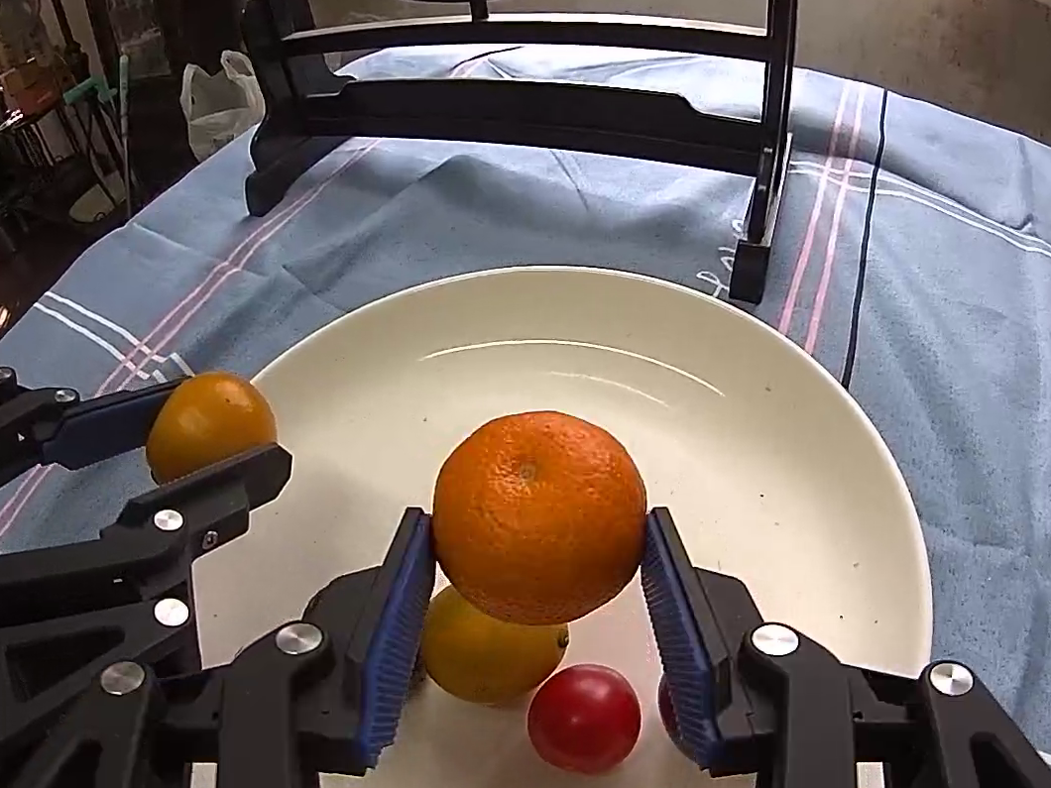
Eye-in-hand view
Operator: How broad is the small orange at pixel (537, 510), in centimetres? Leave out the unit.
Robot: 4.0
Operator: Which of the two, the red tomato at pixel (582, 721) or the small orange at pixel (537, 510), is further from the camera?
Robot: red tomato
